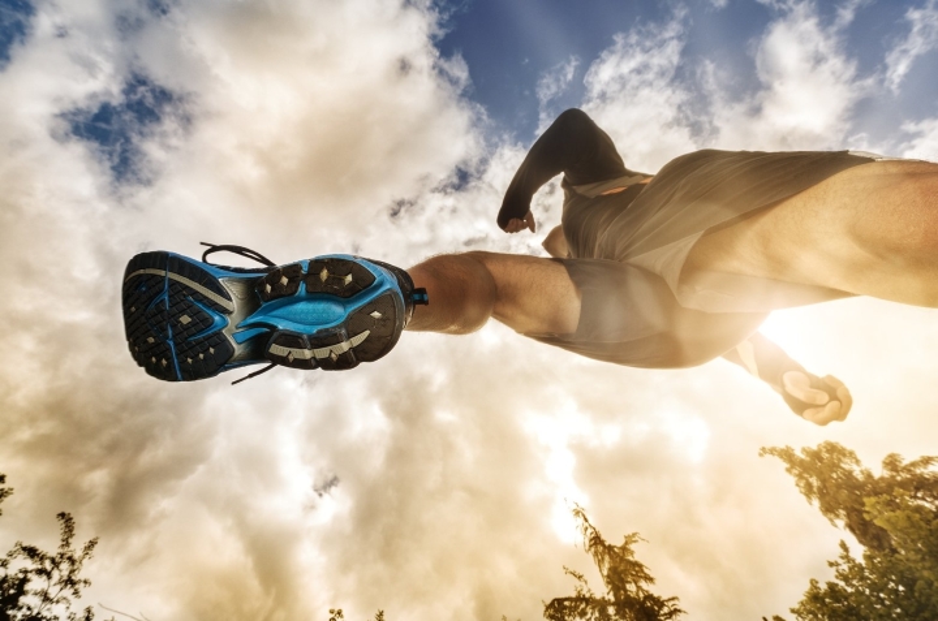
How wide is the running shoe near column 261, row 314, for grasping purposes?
approx. 11.1 centimeters

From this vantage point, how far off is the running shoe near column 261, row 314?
approx. 42.8 centimeters

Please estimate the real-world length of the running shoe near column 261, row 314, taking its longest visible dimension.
approx. 28.5 centimeters

